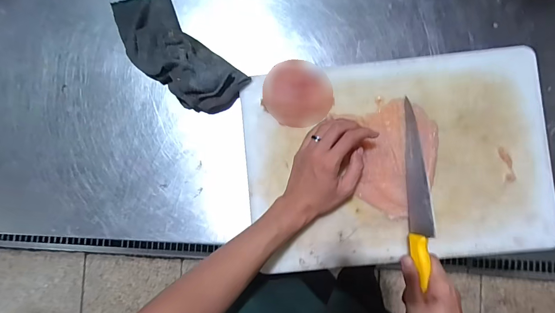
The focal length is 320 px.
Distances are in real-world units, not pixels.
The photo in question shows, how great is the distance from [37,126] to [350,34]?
0.515 meters

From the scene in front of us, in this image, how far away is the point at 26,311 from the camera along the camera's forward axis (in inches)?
51.80

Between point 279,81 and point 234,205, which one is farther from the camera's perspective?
point 234,205

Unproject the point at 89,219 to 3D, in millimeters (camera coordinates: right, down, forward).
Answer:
(-288, 97, 491)

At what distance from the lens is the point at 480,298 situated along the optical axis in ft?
4.187

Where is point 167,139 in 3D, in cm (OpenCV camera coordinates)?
(-17.3, -2.6, 50.2)

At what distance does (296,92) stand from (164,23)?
23.7 cm

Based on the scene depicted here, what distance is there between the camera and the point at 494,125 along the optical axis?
1.549ft

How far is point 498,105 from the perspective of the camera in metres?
0.471

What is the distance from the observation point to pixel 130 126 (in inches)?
19.73

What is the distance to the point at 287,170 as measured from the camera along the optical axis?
48.4 cm

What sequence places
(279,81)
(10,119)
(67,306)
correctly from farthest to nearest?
(67,306) → (10,119) → (279,81)

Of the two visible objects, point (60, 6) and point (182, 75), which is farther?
point (60, 6)

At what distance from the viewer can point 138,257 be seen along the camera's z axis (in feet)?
4.370

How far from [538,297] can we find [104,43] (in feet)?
5.597

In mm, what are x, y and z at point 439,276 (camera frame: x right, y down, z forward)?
(206, 152, 405)

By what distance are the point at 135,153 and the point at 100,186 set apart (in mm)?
75

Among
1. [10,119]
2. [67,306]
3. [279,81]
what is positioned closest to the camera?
[279,81]

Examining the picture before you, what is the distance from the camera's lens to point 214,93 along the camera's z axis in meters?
0.468

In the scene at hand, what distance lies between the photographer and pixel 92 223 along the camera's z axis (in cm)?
49.1

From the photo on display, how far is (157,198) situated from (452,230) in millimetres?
443

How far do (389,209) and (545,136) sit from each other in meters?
0.252

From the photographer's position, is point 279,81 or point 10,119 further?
point 10,119
